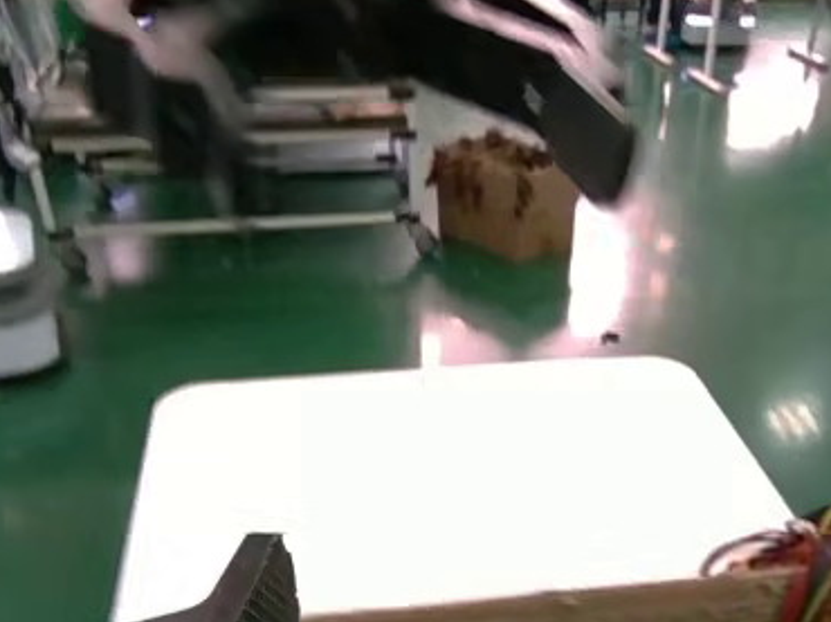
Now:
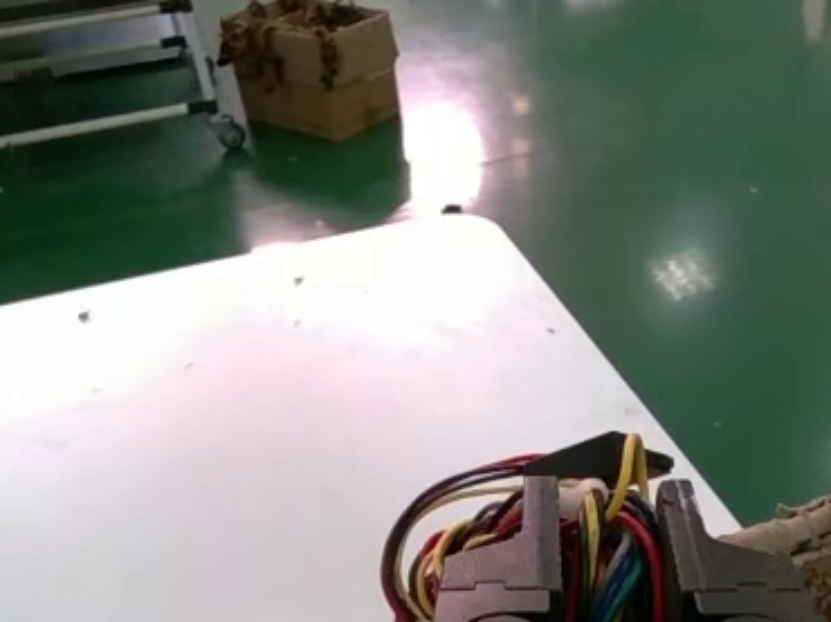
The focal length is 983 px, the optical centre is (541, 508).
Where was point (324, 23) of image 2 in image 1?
[523, 163]
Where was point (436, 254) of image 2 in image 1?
[648, 382]
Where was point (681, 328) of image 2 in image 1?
[801, 467]
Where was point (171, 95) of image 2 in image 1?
[376, 202]
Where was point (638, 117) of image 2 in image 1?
[784, 277]
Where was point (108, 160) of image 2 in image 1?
[319, 251]
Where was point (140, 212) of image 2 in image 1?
[342, 298]
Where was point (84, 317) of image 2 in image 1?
[393, 390]
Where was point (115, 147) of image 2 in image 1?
[326, 240]
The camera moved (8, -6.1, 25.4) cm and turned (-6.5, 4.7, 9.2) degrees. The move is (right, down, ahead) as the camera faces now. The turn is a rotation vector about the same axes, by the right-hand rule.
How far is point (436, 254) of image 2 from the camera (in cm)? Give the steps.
Match in image 1: (648, 382)
Lens distortion: small
Without the rotation = (648, 382) rotated by (6.5, -4.7, -9.2) degrees = (538, 258)
Parallax in x = 538 − 436 = 102 px
Pixels from centre = 538 − 541 = -3 px
Depth = (focal length × move right − pixels from centre × move ahead) ÷ parallax = (983 × 8 − (-3) × 25.4) ÷ 102 = (7864 − (-76.2)) ÷ 102 = 7940.2 ÷ 102 = 77.8 cm
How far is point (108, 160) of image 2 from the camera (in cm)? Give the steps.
Match in image 1: (319, 251)
Lens distortion: small
Without the rotation = (319, 251) rotated by (6.5, -4.7, -9.2) degrees = (173, 169)
Parallax in x = 173 − 108 = 65 px
Pixels from centre = 173 − 541 = -368 px
Depth = (focal length × move right − pixels from centre × move ahead) ÷ parallax = (983 × 8 − (-368) × 25.4) ÷ 65 = (7864 − (-9347.2)) ÷ 65 = 17211.2 ÷ 65 = 264.8 cm
